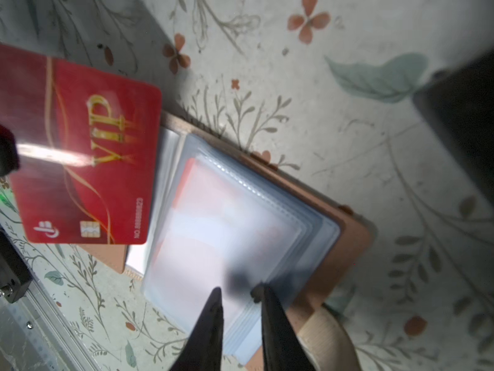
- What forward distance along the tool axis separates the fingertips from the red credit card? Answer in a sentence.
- The fingertips would draw even with the red credit card after a forward move of 2.0 cm.
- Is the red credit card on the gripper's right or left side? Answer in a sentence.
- To bring the tool in line with the red credit card, nudge it left.
